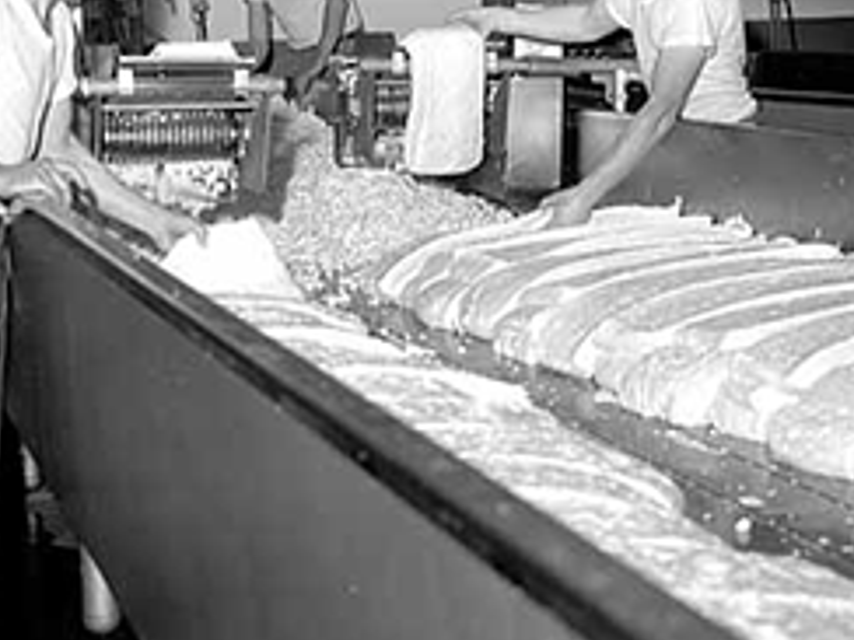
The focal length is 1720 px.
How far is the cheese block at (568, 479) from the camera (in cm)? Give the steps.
Endpoints: (486, 473), (677, 490)
True size ≈ 19.2 cm
Size in pixels = sqrt((677 - 486)^2 + (490 - 473)^2) = 192 px
Depth = focal length * true size / size in pixels = 1720 * 19.2 / 192 = 172.0 cm
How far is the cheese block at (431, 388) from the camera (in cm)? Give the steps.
Endpoints: (330, 371), (533, 410)
True size ≈ 25.2 cm
Size in pixels = sqrt((533 - 330)^2 + (410 - 371)^2) = 207 px
Depth = focal length * true size / size in pixels = 1720 * 25.2 / 207 = 209.4 cm
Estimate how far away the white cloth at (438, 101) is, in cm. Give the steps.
Endpoints: (443, 26), (445, 177)
True size ≈ 29.3 cm
Size in pixels = sqrt((445 - 443)^2 + (177 - 26)^2) = 151 px
Depth = focal length * true size / size in pixels = 1720 * 29.3 / 151 = 333.7 cm
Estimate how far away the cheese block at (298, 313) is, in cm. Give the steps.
Endpoints: (212, 297), (367, 332)
True size ≈ 23.5 cm
Size in pixels = sqrt((367 - 212)^2 + (332 - 297)^2) = 159 px
Depth = focal length * true size / size in pixels = 1720 * 23.5 / 159 = 254.2 cm
